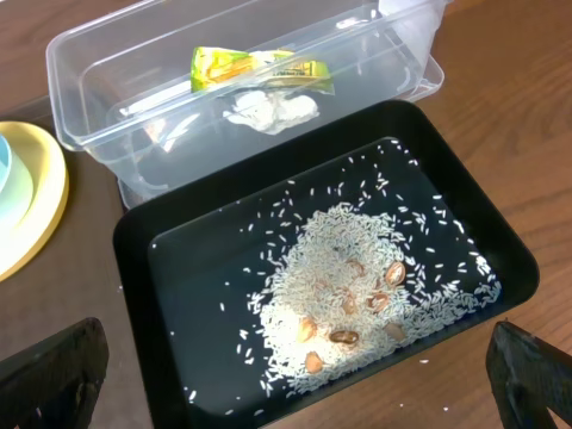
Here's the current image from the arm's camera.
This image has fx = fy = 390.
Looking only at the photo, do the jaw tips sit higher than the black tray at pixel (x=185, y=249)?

No.

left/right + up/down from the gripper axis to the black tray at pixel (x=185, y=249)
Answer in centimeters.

The gripper should go 9.2 cm left and 9.3 cm down.

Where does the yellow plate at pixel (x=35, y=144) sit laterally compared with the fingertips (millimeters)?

Should be 257 mm left.

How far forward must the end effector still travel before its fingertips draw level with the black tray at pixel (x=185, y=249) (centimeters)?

Roughly 21.2 cm ahead of the tips.

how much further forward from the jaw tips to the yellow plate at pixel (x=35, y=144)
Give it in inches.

11.9 in ahead.

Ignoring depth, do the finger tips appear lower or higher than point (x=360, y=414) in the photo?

The finger tips are higher in the photo.

